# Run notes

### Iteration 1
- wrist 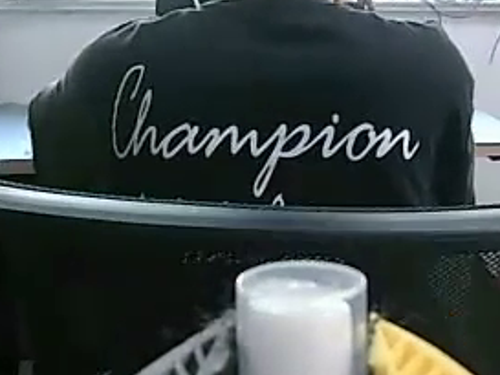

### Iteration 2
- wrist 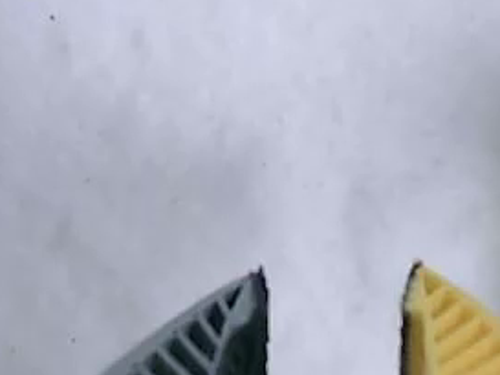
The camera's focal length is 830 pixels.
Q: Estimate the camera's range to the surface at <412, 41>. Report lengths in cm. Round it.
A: 18
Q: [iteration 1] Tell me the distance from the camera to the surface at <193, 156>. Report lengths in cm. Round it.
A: 74
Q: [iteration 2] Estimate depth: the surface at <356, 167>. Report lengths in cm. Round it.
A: 18
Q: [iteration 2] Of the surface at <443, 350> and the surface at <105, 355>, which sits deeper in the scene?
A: surface at <105, 355>
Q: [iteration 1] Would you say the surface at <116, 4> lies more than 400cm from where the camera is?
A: No
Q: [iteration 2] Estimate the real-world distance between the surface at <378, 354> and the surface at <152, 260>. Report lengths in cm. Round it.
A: 5
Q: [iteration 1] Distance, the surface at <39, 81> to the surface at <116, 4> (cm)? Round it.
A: 26
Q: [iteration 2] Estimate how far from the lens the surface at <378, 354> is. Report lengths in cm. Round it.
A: 17
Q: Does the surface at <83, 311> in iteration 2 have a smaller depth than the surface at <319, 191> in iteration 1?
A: Yes
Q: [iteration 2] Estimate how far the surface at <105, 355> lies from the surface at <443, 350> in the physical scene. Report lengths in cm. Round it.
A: 8
